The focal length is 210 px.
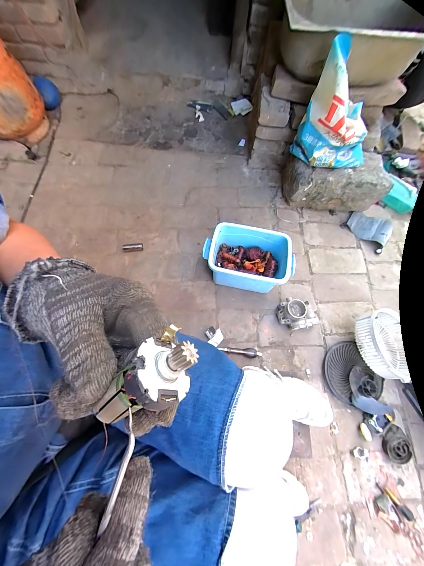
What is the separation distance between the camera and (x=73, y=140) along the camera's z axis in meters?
1.034

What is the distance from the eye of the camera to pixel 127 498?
11.1cm

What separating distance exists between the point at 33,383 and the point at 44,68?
1666 millimetres

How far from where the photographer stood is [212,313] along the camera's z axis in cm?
77.7

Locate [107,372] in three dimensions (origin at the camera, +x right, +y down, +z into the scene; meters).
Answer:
(-0.055, 0.048, 0.114)

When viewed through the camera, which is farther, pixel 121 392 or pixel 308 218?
pixel 308 218

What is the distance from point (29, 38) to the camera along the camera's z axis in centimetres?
102.2

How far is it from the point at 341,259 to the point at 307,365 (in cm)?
44.9

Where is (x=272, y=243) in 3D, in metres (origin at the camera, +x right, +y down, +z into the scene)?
(0.214, -0.139, 0.761)

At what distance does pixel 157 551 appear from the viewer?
23.2 centimetres

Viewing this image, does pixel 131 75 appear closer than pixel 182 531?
No

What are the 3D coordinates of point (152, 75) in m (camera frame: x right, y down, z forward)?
(-0.300, -1.041, 1.072)

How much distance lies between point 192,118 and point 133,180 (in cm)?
46.7

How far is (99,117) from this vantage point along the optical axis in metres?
1.102

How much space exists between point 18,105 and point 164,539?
1.445m

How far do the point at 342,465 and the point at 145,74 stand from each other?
71.04 inches

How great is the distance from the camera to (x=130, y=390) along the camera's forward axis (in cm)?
9.6

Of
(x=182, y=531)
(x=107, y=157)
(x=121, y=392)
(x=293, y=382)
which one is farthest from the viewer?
(x=107, y=157)

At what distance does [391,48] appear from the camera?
1.911 feet

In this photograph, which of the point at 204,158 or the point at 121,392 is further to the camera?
the point at 204,158

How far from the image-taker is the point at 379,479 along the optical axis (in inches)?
24.37

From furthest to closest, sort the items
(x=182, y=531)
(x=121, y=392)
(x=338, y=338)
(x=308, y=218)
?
(x=308, y=218) → (x=338, y=338) → (x=182, y=531) → (x=121, y=392)

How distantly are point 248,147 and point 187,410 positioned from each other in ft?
3.754
